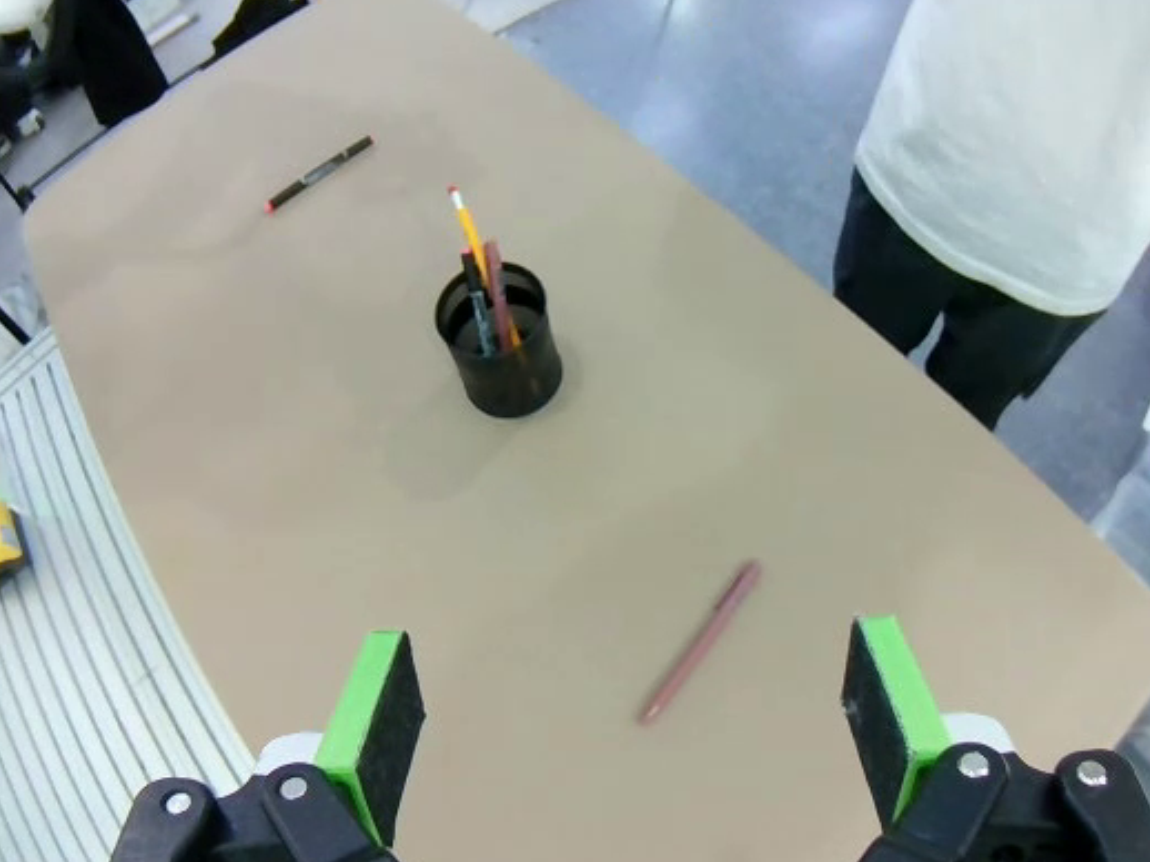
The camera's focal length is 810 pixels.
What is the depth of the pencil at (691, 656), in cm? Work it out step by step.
True size ≈ 13.6 cm
Opposite edges: (647, 722), (755, 565)
Size in pixels = √((755 - 647)² + (722 - 565)²) = 191 px
Distance from the camera = focal length × true size / size in pixels = 810 × 13.6 / 191 = 57.7 cm
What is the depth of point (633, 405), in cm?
63.8
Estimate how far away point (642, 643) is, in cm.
55.2
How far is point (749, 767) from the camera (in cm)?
50.7
